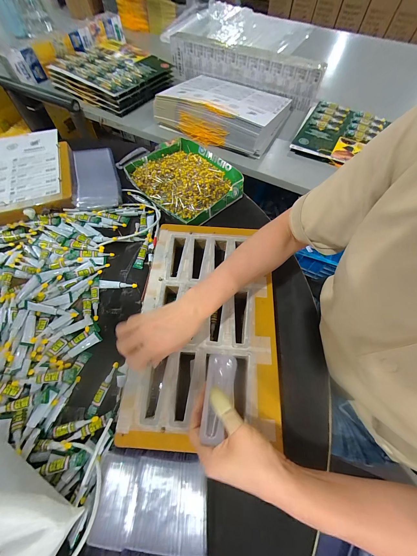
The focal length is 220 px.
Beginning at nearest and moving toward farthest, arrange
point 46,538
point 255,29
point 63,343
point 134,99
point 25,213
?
point 46,538 → point 63,343 → point 25,213 → point 134,99 → point 255,29

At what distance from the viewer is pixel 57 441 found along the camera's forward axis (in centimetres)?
31.6

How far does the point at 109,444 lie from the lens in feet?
1.030

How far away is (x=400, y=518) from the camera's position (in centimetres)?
20.9

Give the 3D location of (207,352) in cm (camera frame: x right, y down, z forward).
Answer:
(-0.2, 11.8, 35.5)

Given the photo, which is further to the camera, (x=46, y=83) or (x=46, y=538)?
(x=46, y=83)

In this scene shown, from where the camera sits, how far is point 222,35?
1.213 metres

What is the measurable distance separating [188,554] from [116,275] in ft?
1.362

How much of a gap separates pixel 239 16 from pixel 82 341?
6.270ft

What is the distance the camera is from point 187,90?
0.672m

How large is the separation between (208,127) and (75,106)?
0.433 meters

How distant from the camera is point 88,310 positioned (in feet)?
1.348

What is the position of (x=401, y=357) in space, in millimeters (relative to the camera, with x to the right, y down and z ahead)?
(159, 66, 186)

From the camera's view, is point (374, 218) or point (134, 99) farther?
point (134, 99)

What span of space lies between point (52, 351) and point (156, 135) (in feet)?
2.109

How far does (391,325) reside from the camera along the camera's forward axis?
0.199 metres

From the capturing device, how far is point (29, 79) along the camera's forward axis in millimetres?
755

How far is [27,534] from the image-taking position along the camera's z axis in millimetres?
224

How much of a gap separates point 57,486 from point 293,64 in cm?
116.4

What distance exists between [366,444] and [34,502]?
479mm

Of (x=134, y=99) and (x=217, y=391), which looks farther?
(x=134, y=99)

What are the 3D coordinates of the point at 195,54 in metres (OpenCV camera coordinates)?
(-0.044, -0.769, 0.773)

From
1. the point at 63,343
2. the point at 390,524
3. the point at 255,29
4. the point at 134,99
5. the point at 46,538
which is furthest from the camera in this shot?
the point at 255,29
